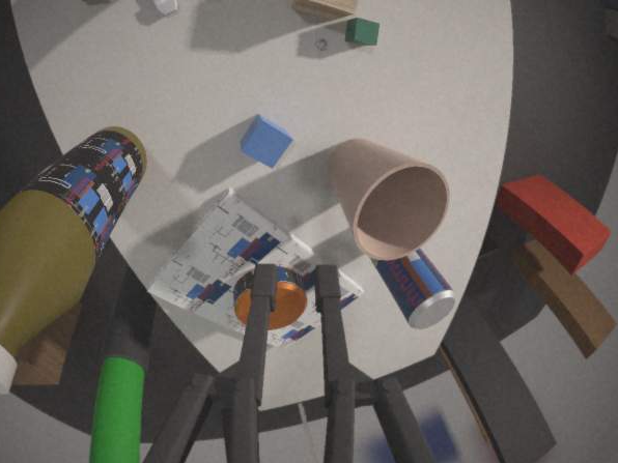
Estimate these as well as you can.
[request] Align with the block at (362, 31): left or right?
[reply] Right.
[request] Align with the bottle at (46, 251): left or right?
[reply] Left.
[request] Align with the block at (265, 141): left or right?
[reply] Left.
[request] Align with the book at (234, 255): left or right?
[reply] Left.
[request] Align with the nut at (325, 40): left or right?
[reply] Right.
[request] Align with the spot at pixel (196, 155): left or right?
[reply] Left.
